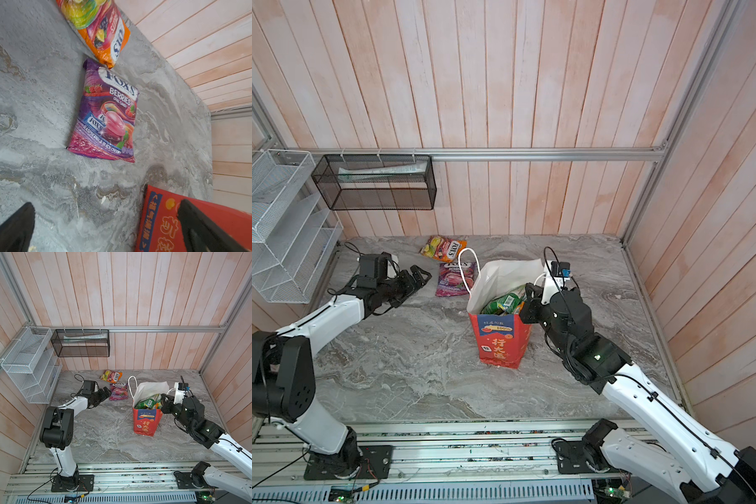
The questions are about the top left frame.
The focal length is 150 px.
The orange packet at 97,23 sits 9.0 inches from the gripper's fingertips.
